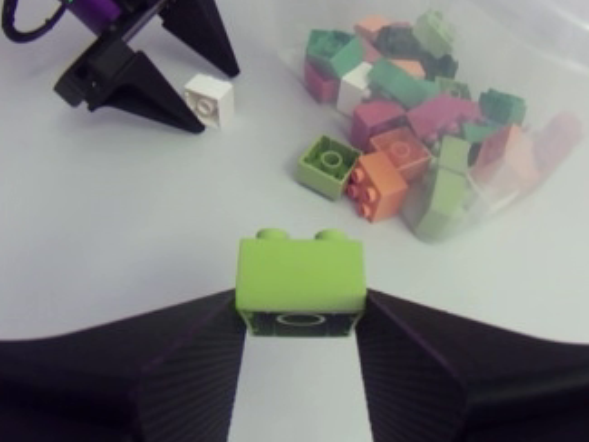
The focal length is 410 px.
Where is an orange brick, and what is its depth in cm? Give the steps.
Position in the image: (377, 185)
Edge pixels: (359, 159), (392, 214)
Span in pixels = √((392 - 359)² + (214 - 159)²) = 64 px
True span ≈ 4.0 cm
Distance from the camera = focal length · true span / span in pixels = 410 · 4.0 / 64 = 25.6 cm
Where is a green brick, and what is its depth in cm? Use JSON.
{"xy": [328, 158], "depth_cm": 27.3}
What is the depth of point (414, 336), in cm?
6.3
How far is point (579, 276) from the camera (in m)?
0.246
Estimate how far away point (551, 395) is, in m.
0.037
